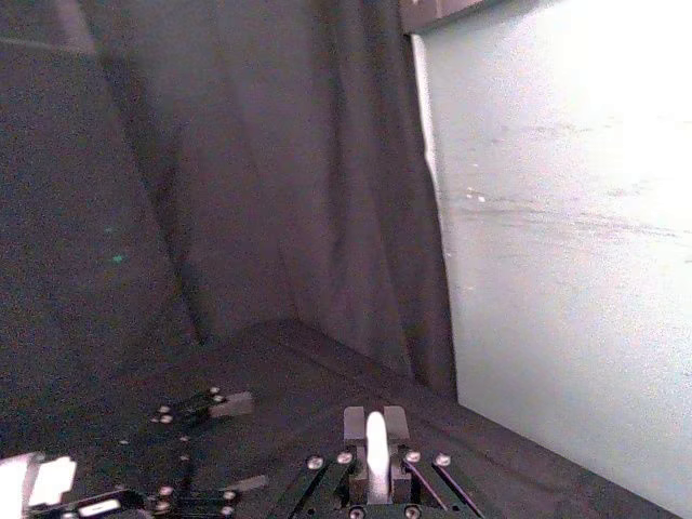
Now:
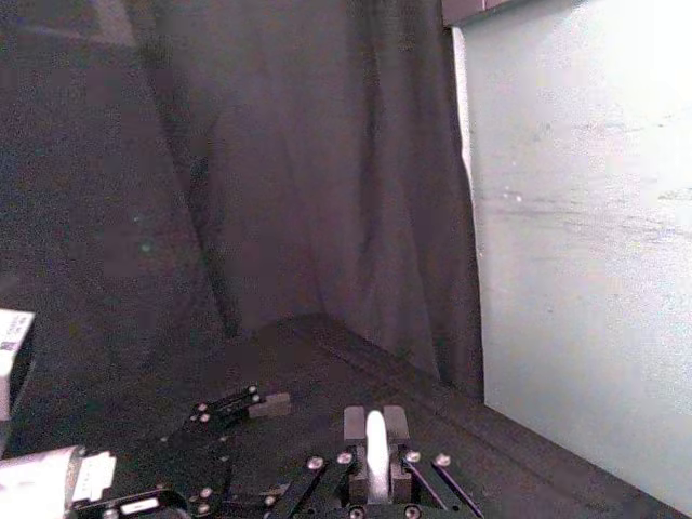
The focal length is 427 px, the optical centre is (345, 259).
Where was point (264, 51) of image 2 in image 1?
[228, 60]
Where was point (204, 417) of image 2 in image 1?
[166, 419]
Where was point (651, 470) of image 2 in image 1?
[613, 456]
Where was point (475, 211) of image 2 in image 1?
[441, 212]
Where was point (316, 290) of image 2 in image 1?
[288, 294]
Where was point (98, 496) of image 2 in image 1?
[57, 500]
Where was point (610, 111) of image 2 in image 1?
[560, 113]
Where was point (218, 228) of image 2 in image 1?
[188, 236]
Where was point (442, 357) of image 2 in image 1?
[415, 356]
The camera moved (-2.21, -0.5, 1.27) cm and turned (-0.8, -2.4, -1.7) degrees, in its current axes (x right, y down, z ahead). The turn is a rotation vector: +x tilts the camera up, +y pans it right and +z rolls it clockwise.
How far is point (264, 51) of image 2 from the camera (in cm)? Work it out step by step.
Match in image 1: (228, 60)
Lens distortion: small
Without the rotation = (228, 60) rotated by (0.8, 2.4, 1.7) degrees = (252, 52)
Parallax in x = 252 − 264 = -12 px
Pixels from centre = 252 − 345 = -93 px
Depth = (focal length × move right − pixels from centre × move ahead) / parallax = (427 × (-2.21) − (-93) × 1.27) / (-12) = (-943.67 − (-118.11)) / (-12) = -825.56 / (-12) = 68.8 cm
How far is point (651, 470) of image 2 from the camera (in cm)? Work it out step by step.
Match in image 1: (613, 456)
Lens distortion: small
Without the rotation = (613, 456) rotated by (0.8, 2.4, 1.7) degrees = (631, 462)
Parallax in x = 631 − 651 = -20 px
Pixels from centre = 631 − 345 = 286 px
Depth = (focal length × move right − pixels from centre × move ahead) / parallax = (427 × (-2.21) − 286 × 1.27) / (-20) = (-943.67 − 363.22) / (-20) = -1306.89 / (-20) = 65.3 cm
